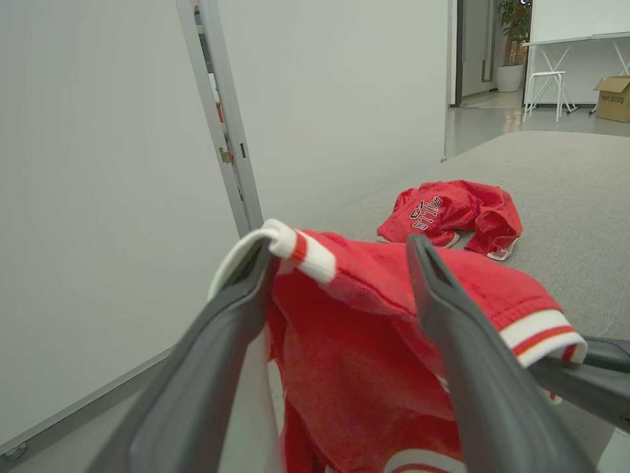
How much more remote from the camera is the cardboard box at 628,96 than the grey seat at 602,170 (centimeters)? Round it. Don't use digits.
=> one hundred fifty-three centimetres
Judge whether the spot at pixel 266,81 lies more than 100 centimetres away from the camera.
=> no
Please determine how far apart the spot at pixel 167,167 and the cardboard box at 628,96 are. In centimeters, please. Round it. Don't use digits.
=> three hundred twenty-six centimetres
